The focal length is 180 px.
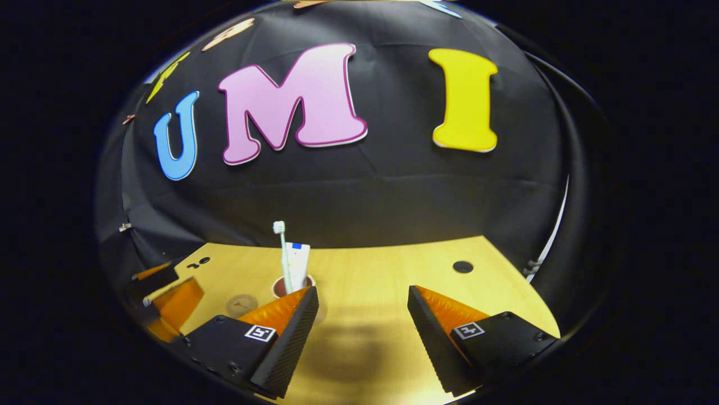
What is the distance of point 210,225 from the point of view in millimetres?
514

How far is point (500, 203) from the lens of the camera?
41.2 centimetres

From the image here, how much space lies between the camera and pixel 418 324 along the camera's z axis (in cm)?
9.9

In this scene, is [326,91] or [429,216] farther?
[429,216]

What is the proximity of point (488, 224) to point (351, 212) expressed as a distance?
41.8cm

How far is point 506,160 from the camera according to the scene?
1.139ft

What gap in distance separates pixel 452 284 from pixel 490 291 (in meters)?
0.091

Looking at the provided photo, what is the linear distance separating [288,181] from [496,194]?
1.822ft

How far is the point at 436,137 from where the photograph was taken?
1.134 feet

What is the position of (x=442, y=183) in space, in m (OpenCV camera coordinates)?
(0.197, -0.066, 0.401)

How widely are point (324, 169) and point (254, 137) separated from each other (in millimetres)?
195

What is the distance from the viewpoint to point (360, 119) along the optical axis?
333 millimetres

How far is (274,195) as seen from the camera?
0.428 metres

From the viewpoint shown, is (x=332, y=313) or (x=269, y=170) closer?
(x=332, y=313)

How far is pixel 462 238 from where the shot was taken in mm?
484

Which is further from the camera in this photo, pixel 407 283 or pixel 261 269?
pixel 261 269

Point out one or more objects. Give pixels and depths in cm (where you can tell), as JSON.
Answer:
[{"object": "toothbrush", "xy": [278, 226]}, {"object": "cup", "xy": [279, 288], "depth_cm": 26.4}, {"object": "desktop", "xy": [365, 264], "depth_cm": 43.3}]

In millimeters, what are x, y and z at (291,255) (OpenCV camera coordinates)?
(-117, 91, 280)
